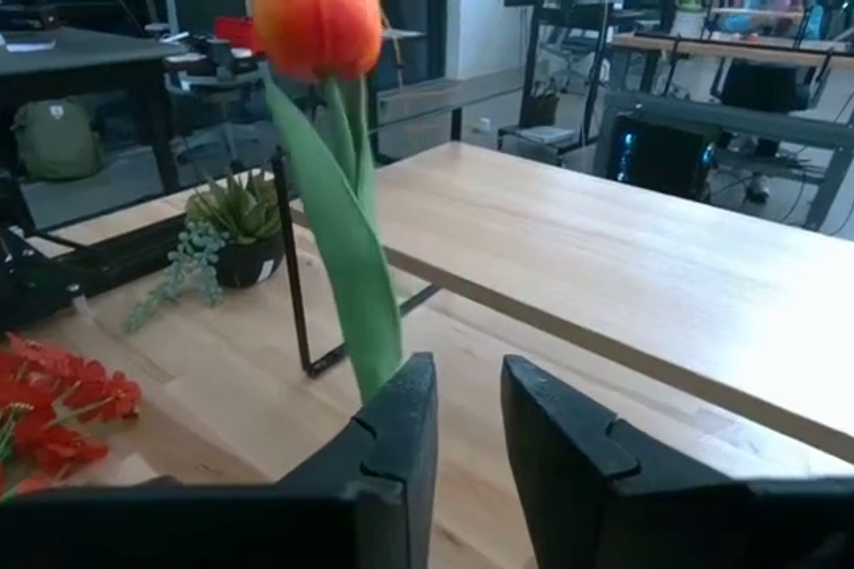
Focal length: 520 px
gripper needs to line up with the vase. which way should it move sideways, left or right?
left
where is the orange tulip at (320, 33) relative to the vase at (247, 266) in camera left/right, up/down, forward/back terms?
right: 154 mm; up: 42 mm; back: 387 mm
